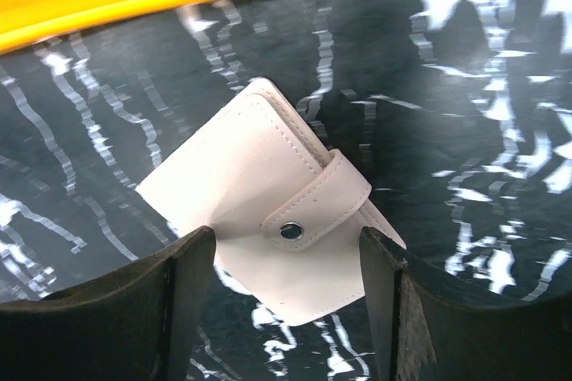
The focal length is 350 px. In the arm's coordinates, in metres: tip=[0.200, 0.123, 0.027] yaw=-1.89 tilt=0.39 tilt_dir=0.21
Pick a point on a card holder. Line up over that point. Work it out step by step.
Card holder: at (253, 182)
Where the gripper would land: (284, 234)
Gap right in the image ≈ -0.012 m
Gap up in the image ≈ 0.023 m
Image right, in the arm's axes = (cos(yaw), sin(yaw)) = (cos(-1.89), sin(-1.89)) = (-0.314, -0.949)
Image up, in the arm's axes = (-sin(yaw), cos(yaw)) = (0.949, -0.314)
Move = gap right · image right + gap up · image up = -0.012 · (-0.314, -0.949) + 0.023 · (0.949, -0.314) = (0.026, 0.004) m
Goal = tip + move = (0.200, 0.123) + (0.026, 0.004) = (0.226, 0.127) m
Distance to move = √(0.026² + 0.004²) = 0.026 m
Lined up before moving (within 0.02 m)? 0.026 ≥ 0.02, so no
